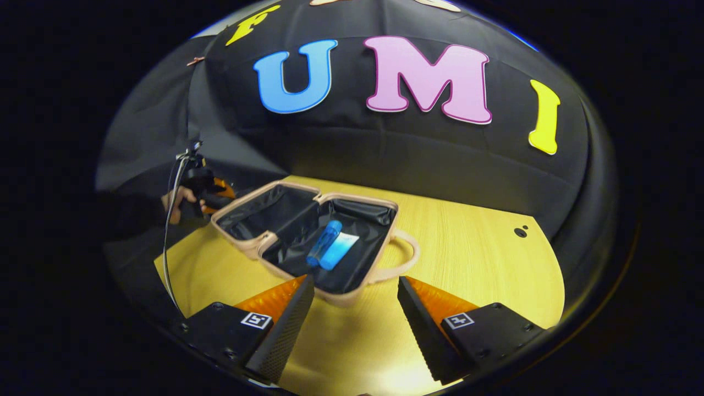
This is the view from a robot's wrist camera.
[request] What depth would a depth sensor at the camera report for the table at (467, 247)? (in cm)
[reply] 38.4
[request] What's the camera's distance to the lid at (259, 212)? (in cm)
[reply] 45.0
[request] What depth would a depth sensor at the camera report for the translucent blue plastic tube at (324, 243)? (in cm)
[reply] 39.1
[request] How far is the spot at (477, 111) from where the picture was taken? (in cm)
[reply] 33.1
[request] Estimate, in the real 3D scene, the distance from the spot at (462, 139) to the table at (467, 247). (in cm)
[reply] 34.7
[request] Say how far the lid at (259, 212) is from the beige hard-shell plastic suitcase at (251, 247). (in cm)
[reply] 15.3
